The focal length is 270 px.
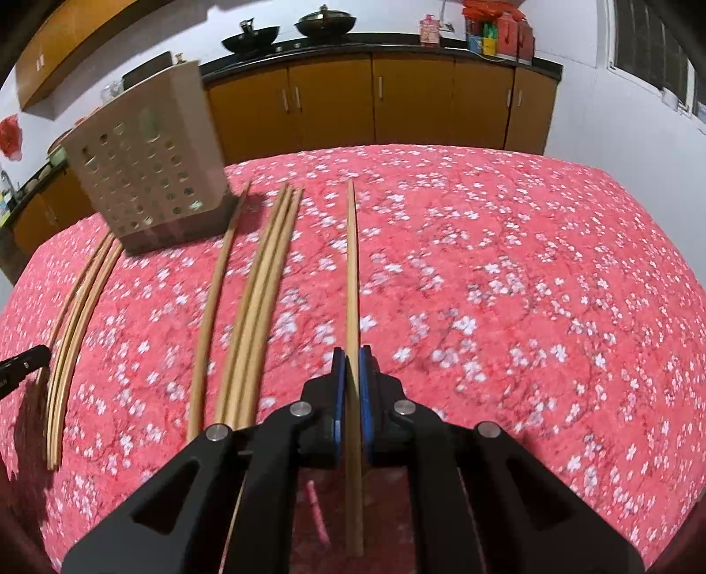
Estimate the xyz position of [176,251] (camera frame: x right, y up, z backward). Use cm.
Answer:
(-15.0, 3.0, -19.6)

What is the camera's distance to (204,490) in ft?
0.143

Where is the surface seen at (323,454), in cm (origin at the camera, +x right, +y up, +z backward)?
(-0.8, -4.6, -6.4)

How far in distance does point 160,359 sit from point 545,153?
202.3 centimetres

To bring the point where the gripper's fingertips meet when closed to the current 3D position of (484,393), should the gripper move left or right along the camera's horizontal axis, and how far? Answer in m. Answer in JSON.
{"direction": "right", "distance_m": 0.062}

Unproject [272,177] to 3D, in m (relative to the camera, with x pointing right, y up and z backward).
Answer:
(-0.083, 0.114, -0.259)

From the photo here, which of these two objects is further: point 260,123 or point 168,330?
point 260,123

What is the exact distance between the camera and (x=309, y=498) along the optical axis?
0.287 ft

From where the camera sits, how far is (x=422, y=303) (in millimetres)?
149

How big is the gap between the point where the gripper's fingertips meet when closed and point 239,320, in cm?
6.9

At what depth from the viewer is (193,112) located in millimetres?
138

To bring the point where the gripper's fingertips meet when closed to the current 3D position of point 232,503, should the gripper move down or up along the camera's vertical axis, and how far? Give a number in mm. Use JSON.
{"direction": "down", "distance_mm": 23}

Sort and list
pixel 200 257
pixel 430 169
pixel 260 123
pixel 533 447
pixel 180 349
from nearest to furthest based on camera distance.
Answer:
1. pixel 533 447
2. pixel 180 349
3. pixel 200 257
4. pixel 430 169
5. pixel 260 123

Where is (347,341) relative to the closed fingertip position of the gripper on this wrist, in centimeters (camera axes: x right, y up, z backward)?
(-0.4, 1.0, -0.3)

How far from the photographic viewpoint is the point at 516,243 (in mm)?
179

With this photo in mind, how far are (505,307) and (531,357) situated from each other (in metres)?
0.035

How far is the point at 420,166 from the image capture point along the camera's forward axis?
0.261 m

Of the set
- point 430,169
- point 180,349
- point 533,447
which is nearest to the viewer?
point 533,447

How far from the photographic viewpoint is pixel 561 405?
0.327 ft

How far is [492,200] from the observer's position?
21.8 cm

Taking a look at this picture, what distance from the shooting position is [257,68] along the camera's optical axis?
0.842 meters

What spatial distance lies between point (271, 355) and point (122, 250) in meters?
0.226

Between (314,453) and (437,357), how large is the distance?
0.082 m

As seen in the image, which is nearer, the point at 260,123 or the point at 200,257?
the point at 200,257

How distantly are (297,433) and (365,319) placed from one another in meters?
0.081

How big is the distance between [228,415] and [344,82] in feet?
4.265

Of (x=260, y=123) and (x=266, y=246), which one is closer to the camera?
(x=266, y=246)
